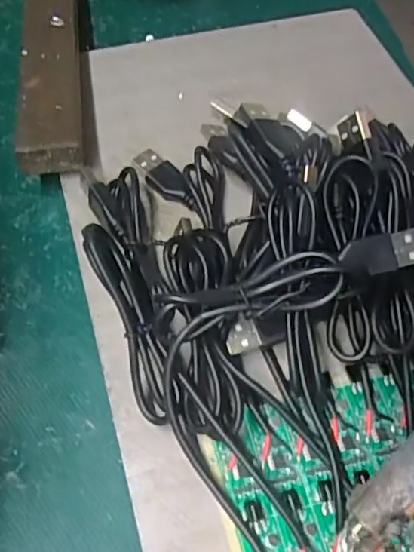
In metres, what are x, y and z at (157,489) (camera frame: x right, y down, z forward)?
(-0.018, 0.076, 0.204)

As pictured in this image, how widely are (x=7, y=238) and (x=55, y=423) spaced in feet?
0.303

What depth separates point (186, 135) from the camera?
0.287m

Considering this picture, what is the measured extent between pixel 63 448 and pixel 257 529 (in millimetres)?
77

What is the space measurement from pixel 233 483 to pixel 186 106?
18.8 centimetres

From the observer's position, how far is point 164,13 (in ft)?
1.137

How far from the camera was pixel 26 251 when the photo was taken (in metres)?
0.261

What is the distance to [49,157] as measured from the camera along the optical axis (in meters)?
0.258

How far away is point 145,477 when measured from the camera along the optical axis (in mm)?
206

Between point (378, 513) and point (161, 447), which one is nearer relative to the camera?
point (378, 513)

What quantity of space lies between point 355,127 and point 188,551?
0.555 feet

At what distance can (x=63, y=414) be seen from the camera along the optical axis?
0.224 metres

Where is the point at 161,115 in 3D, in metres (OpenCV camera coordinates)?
(-0.024, -0.084, 0.294)

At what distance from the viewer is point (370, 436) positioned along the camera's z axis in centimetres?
21.7

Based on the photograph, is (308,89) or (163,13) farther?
(163,13)

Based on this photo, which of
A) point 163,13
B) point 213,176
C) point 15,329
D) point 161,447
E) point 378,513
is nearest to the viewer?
point 378,513

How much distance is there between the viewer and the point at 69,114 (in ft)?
0.888

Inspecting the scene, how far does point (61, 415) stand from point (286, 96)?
202 millimetres

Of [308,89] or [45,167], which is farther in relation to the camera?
[308,89]

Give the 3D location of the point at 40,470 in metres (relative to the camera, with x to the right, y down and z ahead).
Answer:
(-0.062, 0.072, 0.212)

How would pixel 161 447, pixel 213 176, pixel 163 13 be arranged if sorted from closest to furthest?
pixel 161 447
pixel 213 176
pixel 163 13

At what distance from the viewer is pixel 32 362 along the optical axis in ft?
0.767

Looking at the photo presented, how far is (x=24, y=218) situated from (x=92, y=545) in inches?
5.81
